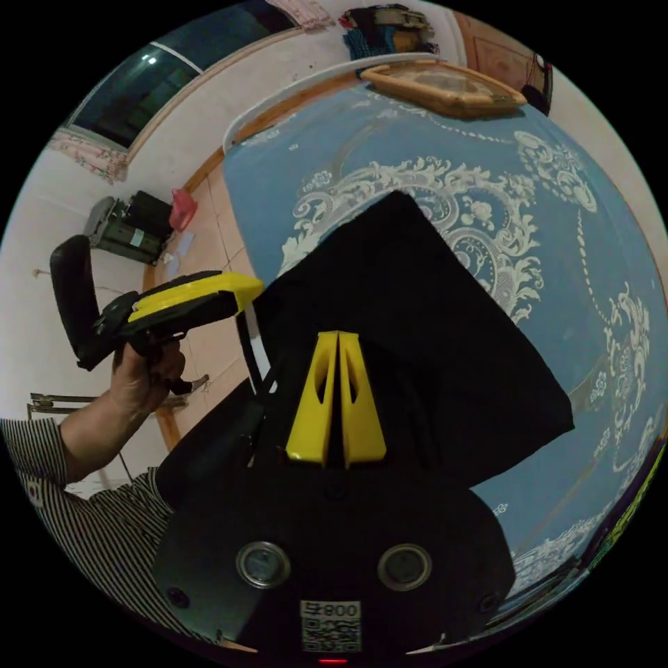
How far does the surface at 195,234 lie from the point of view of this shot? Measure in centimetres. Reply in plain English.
From the viewpoint of this photo, the surface at 195,234 is 229.8 centimetres away.

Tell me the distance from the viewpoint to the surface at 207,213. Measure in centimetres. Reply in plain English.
The depth of the surface at 207,213 is 223.7 centimetres.

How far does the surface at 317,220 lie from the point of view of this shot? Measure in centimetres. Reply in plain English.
The distance from the camera to the surface at 317,220 is 46.7 centimetres.

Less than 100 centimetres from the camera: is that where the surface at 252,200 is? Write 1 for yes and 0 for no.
1

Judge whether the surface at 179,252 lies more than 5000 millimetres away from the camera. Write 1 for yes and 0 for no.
0

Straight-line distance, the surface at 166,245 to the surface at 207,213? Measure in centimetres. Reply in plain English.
Taking depth into account, the surface at 166,245 and the surface at 207,213 are 135.8 centimetres apart.

